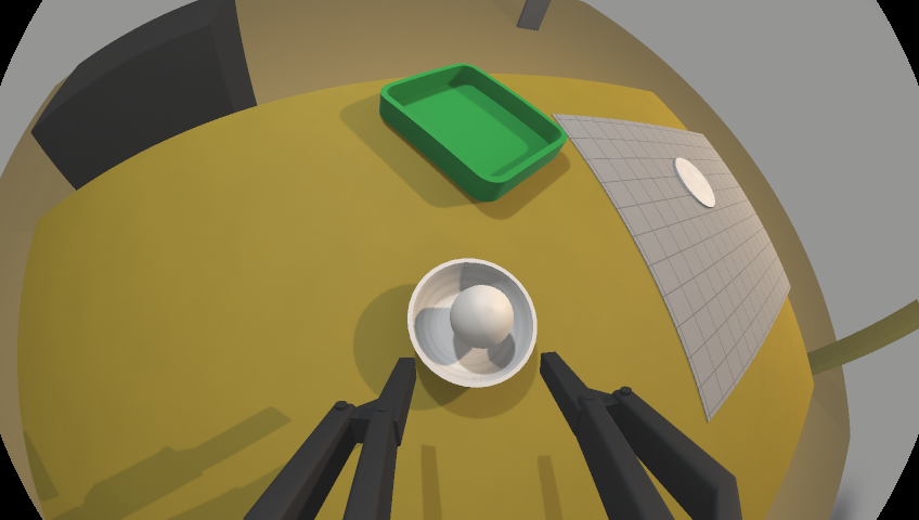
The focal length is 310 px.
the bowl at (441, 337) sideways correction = 20 mm left
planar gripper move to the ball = 4 mm right; 16 mm up
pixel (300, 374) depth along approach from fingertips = 28 mm
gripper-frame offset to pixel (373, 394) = 63 mm left; 38 mm down; 32 mm forward
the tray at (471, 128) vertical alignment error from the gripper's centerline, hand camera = 167 mm up
